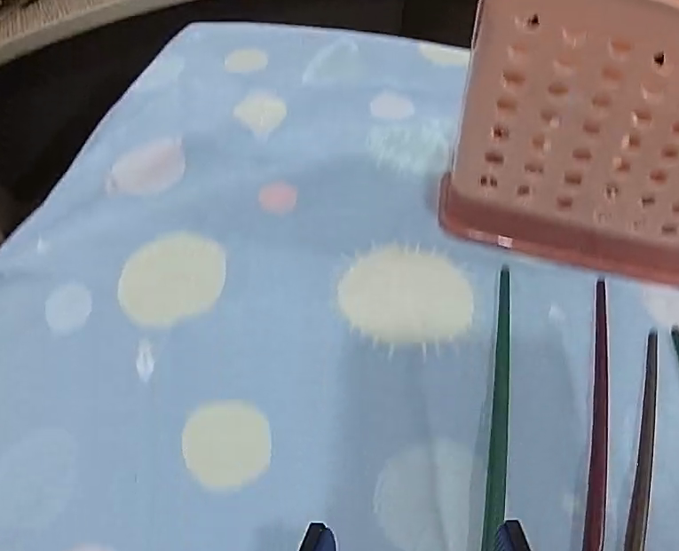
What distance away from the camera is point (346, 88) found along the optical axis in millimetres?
377

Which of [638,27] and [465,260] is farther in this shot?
[465,260]

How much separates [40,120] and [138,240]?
1.246 ft

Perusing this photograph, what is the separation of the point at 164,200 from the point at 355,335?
136mm

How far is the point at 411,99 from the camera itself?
1.220 feet

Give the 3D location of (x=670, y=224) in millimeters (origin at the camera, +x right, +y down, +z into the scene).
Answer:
(164, -33, 241)

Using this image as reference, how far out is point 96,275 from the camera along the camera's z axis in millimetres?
251

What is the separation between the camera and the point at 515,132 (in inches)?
9.17

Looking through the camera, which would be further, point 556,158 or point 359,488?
point 556,158

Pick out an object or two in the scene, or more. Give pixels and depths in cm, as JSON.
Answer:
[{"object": "blue spotted cloth", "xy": [164, 385], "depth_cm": 21.0}, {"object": "pink perforated utensil holder", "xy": [625, 128], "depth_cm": 21.1}]

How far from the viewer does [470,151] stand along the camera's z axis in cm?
24.9

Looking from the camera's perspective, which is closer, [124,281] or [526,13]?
[526,13]

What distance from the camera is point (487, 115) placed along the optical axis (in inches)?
9.15

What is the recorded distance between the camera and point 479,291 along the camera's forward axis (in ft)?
0.82

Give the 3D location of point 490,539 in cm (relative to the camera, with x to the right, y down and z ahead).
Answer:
(5.1, 9.0, 16.7)

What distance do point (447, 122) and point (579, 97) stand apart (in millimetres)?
149

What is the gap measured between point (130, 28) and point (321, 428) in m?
0.45

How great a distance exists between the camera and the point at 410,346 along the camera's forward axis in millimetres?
226
